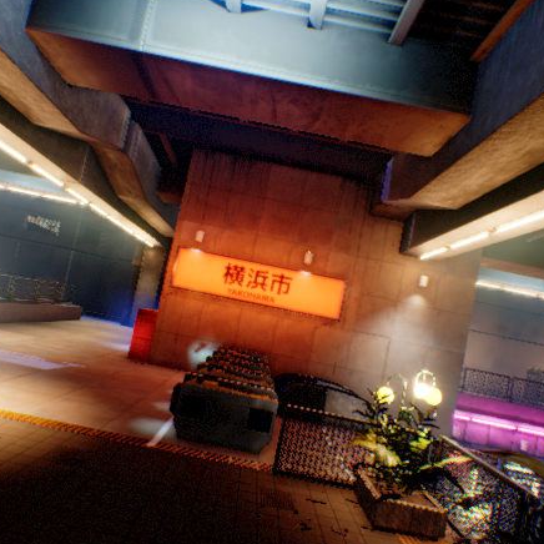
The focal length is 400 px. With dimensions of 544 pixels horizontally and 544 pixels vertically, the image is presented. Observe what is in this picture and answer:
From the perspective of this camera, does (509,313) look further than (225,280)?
Yes

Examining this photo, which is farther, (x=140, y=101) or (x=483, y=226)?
(x=140, y=101)

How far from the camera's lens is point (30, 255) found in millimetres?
40236

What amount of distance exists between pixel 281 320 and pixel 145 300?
637 inches

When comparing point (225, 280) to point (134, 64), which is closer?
point (134, 64)

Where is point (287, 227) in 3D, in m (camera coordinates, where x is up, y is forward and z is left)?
(1.74, 16.20, -0.60)

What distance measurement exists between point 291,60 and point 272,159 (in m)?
8.73

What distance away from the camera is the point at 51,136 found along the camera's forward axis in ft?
41.4

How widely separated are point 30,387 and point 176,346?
6.85 m

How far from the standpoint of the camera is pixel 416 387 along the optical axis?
736cm

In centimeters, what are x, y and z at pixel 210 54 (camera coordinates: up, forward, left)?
(462, 874, 134)

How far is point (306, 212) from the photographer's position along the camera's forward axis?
642 inches

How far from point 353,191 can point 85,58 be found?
34.7 feet

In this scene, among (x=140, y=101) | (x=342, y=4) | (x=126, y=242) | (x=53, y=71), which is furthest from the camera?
(x=126, y=242)

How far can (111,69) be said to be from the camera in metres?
9.58

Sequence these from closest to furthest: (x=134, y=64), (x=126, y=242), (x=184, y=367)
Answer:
(x=134, y=64) < (x=184, y=367) < (x=126, y=242)

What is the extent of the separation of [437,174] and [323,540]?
27.3ft

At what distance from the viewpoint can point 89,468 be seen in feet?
18.2

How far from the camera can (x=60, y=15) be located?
28.6ft

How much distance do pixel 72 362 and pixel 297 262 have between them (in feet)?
29.0

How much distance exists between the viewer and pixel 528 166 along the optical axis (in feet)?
28.3

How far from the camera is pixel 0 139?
38.0 ft

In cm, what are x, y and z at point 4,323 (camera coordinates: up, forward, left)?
(-240, 1781, 1227)
